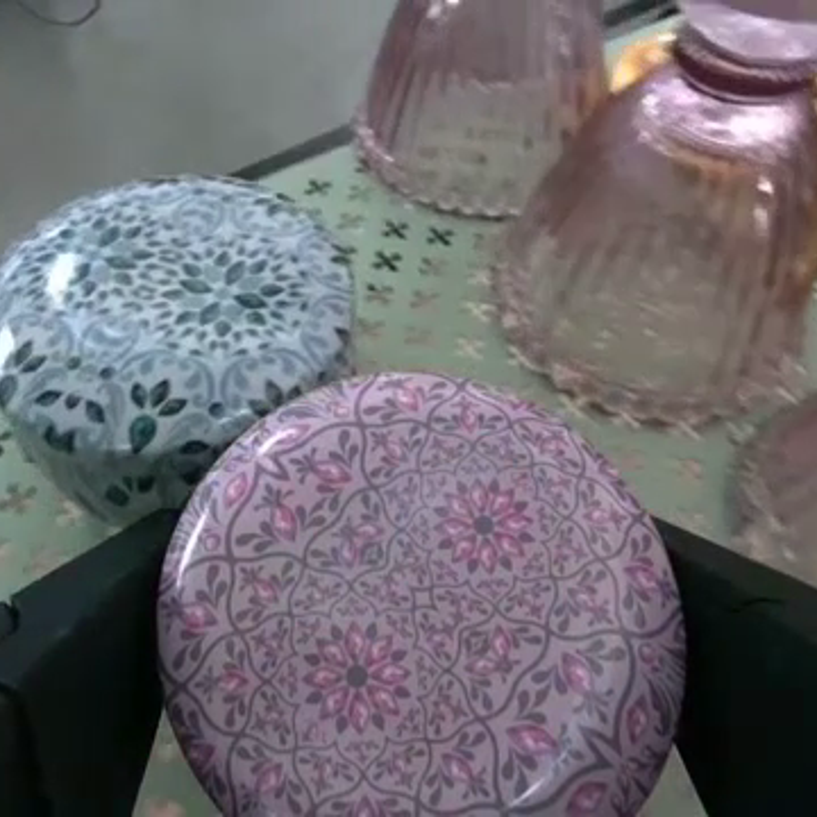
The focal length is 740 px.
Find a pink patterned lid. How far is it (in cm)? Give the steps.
Pixel: (425, 593)
Edge pixels: (159, 594), (677, 594)
Apparent size = 677 - 159 = 518 px
True size ~ 5.9 cm
Depth = focal length * true size / apparent size = 740 * 5.9 / 518 = 8.4 cm
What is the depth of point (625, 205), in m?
0.139
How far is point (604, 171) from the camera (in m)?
0.140
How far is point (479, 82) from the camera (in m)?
0.173
